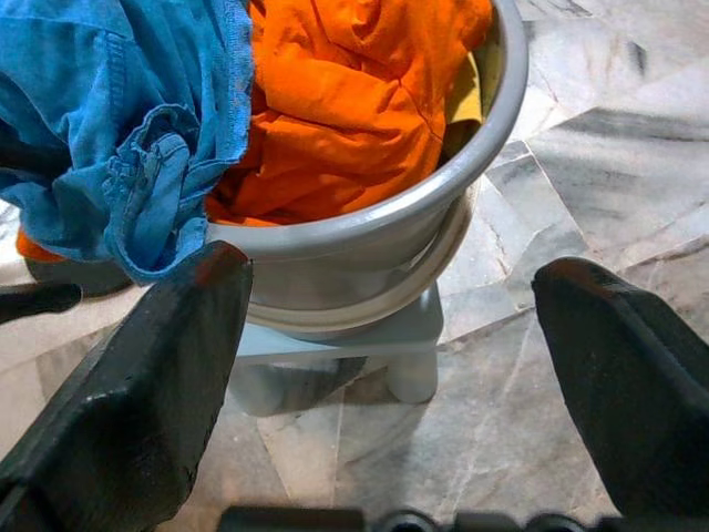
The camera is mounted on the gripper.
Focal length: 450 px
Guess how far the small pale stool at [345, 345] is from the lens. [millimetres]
512 mm
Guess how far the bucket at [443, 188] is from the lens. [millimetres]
240 mm
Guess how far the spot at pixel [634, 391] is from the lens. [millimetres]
68 mm
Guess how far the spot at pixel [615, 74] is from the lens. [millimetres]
1045 mm
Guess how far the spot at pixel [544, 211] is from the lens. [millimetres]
892 mm
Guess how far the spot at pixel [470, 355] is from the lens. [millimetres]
774 mm
